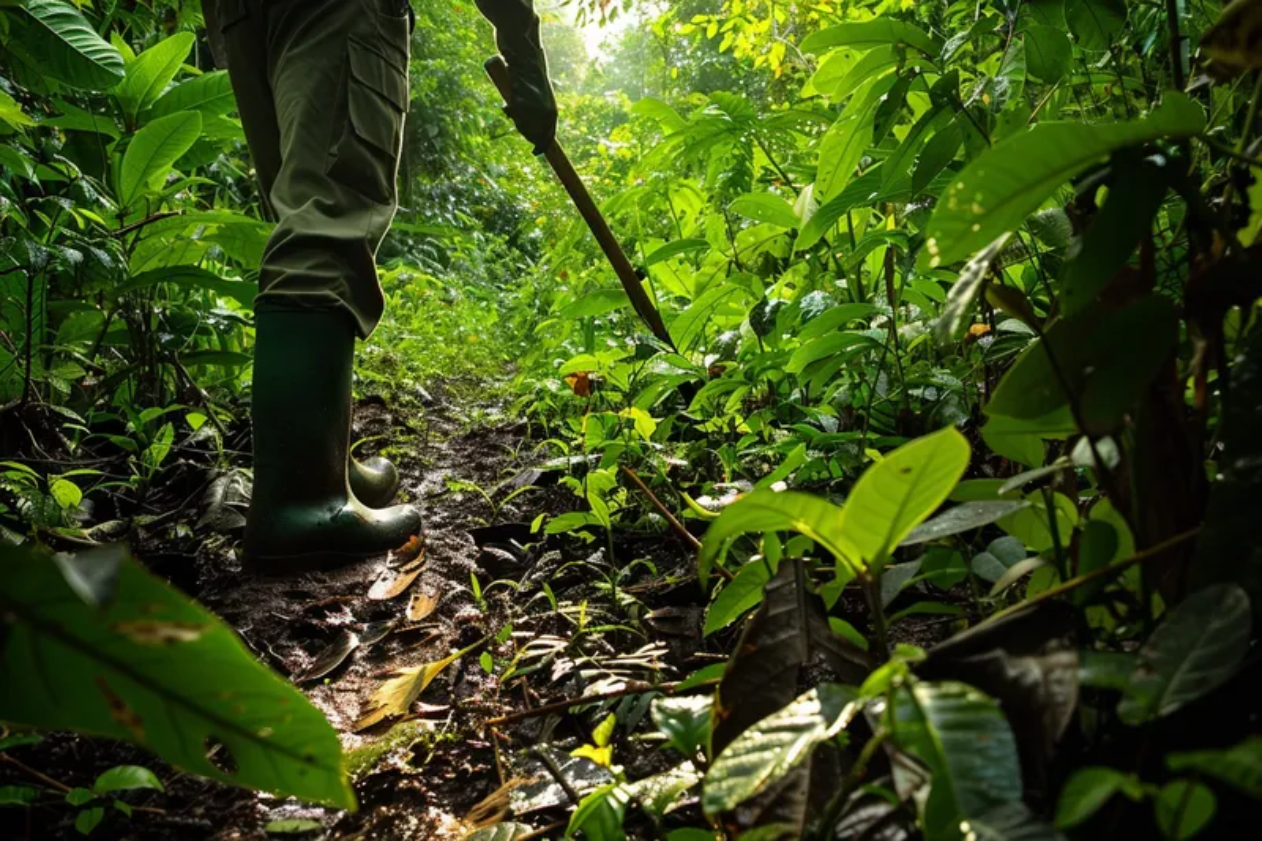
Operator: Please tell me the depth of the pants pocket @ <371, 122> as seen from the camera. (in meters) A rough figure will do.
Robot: 1.45 meters
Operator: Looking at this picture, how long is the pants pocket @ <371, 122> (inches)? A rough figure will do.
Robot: 9 inches
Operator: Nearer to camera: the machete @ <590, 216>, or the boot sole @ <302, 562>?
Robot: The boot sole
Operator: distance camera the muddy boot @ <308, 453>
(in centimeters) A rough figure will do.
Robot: 133 centimeters
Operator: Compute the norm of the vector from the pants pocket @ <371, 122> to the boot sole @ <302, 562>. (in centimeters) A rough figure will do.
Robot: 67 centimeters
